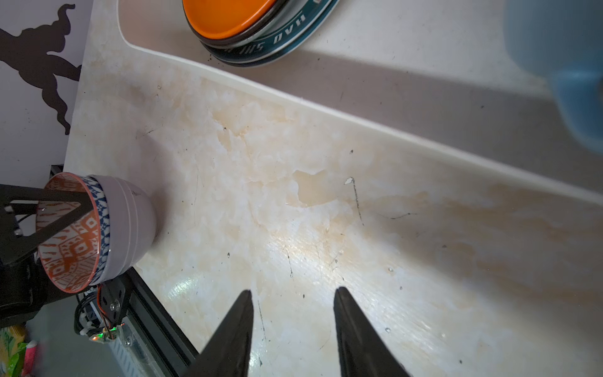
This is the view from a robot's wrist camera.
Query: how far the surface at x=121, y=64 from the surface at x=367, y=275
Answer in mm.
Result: 455 millimeters
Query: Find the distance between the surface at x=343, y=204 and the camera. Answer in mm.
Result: 166 millimeters
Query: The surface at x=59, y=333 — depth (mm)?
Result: 430 millimeters
